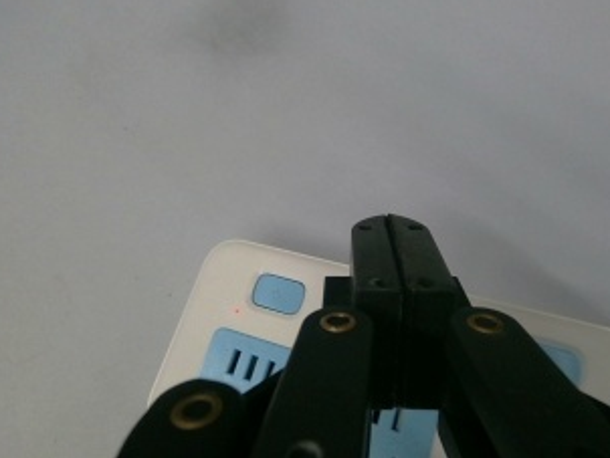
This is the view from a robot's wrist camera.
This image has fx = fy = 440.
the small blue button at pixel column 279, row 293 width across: 1 cm
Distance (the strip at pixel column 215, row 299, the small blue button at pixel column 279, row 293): 2 cm
